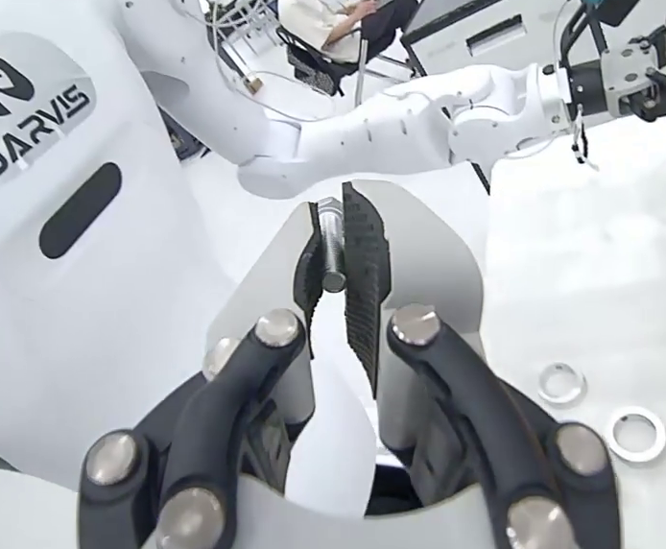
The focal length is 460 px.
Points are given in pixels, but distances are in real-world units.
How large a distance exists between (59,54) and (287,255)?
26.1 cm

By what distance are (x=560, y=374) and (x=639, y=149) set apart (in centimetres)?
36.6

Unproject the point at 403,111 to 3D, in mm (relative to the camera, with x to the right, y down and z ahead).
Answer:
(75, -186, 515)

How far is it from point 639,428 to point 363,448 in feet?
0.945

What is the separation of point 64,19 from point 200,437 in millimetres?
325

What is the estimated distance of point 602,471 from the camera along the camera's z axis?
6.8cm

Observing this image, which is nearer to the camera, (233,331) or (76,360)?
(233,331)

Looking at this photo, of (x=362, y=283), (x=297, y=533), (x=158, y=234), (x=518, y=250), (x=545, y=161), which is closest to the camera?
(x=297, y=533)

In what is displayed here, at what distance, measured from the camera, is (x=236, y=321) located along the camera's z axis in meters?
0.097

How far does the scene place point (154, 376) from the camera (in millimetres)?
349

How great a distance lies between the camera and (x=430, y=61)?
1001mm

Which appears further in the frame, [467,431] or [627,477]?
[627,477]

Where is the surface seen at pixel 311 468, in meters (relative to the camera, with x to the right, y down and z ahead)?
(-0.024, 0.184, 0.466)

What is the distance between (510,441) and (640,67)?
0.492 meters

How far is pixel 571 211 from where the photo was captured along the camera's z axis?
0.616 m

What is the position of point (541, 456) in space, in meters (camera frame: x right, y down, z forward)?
(0.030, 0.027, 0.069)

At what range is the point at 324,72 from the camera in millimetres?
2846

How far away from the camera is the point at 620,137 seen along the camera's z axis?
0.644 metres

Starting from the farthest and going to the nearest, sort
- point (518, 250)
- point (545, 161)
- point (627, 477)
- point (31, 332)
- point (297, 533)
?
point (545, 161) > point (518, 250) > point (627, 477) > point (31, 332) > point (297, 533)

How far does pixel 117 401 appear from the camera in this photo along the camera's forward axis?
329mm

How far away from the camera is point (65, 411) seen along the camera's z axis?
0.304m

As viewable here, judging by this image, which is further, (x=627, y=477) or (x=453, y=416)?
(x=627, y=477)

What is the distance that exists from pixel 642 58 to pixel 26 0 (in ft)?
1.695
